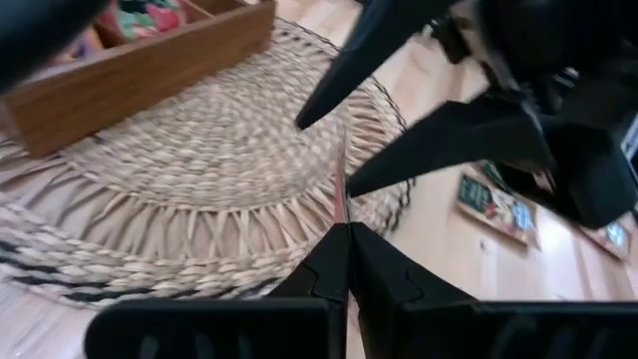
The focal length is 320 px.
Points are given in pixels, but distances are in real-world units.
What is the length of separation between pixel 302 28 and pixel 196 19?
0.170 m

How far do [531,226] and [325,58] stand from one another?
0.274 metres

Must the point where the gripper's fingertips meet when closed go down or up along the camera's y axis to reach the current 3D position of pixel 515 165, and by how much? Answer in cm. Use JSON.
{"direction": "up", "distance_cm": 2.6}

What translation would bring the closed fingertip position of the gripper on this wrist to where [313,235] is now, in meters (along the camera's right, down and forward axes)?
(-0.015, 0.017, 0.111)

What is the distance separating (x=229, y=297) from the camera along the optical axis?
0.178 m

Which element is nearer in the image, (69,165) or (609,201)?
(609,201)

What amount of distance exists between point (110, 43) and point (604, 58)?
0.910 ft

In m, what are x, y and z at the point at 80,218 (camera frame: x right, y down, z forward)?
(-0.138, 0.021, 0.183)

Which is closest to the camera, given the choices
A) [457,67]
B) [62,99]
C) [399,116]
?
[62,99]

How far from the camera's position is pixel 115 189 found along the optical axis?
7.88 inches

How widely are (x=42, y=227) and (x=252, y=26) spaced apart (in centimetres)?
23.5

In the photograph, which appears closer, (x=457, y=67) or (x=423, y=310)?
(x=423, y=310)

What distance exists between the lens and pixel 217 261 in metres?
0.189

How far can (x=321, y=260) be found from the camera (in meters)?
0.076

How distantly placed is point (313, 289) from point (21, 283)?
0.577ft

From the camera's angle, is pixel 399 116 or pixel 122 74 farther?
pixel 399 116

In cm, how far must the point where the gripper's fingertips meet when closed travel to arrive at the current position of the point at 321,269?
4.0

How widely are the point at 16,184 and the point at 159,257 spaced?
0.309ft

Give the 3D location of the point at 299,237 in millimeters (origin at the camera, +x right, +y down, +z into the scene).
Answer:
(-14, 37, 216)

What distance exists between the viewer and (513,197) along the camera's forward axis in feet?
0.991

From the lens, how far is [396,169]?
5.36 inches

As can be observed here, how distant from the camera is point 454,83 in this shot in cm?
44.3

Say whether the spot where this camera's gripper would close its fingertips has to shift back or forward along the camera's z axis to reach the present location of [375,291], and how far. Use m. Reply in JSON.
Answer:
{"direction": "back", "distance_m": 0.037}

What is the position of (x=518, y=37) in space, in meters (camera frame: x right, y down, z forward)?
(0.074, -0.054, 0.119)

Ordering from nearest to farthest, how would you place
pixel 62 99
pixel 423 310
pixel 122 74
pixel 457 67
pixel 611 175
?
pixel 423 310, pixel 611 175, pixel 62 99, pixel 122 74, pixel 457 67

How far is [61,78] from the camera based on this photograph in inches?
7.16

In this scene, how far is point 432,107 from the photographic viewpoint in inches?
15.10
